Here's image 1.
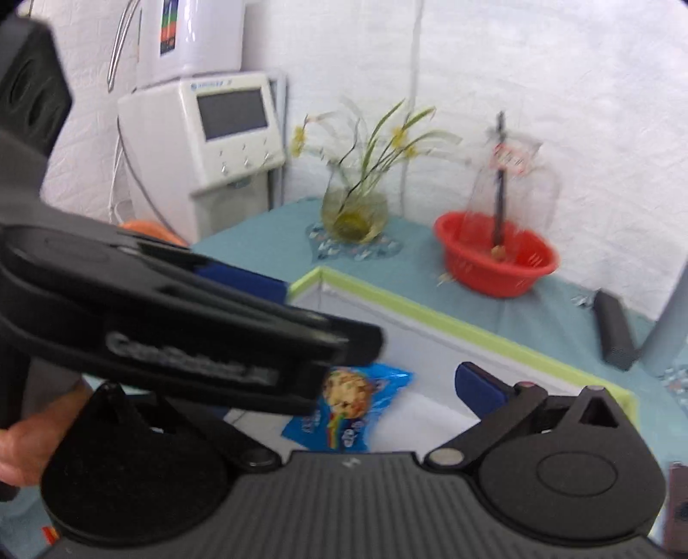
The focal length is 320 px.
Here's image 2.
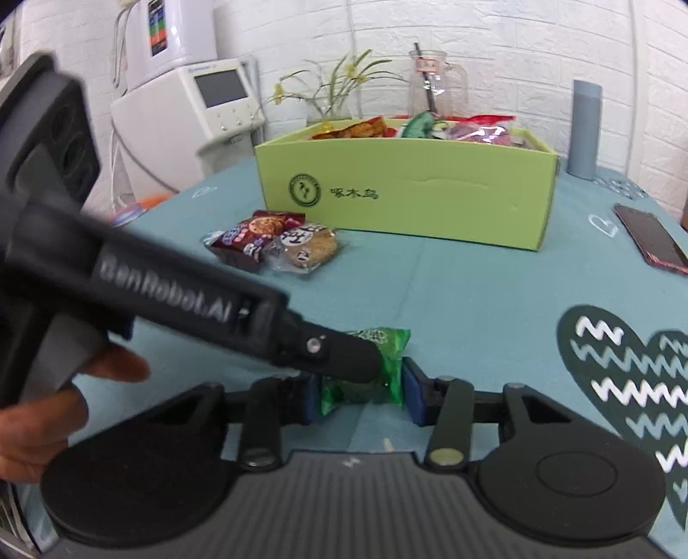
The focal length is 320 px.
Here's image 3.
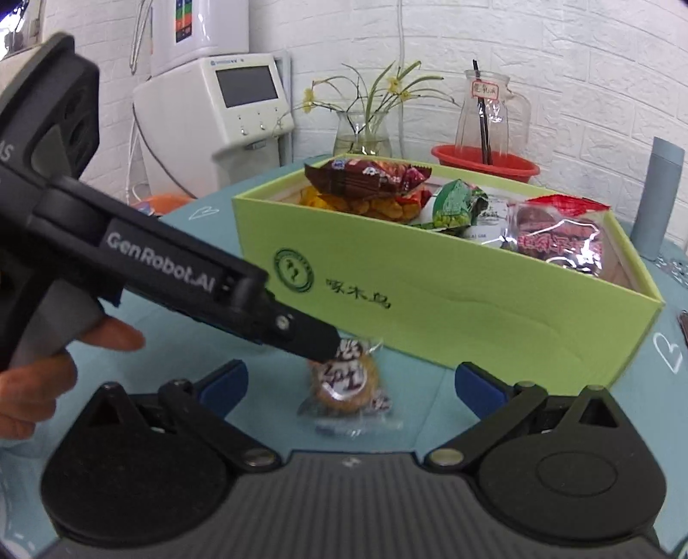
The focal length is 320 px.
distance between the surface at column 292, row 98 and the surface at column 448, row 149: 44.2 centimeters.
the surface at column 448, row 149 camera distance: 52.7 centimeters.
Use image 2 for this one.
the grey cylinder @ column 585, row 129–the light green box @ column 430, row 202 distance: 42.2 centimeters.
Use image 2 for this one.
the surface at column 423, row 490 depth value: 4.7 centimeters.
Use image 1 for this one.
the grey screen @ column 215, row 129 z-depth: 51.4 centimeters.
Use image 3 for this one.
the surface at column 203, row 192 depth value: 70.2 centimeters.
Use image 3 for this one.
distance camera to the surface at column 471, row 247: 15.2 centimeters.
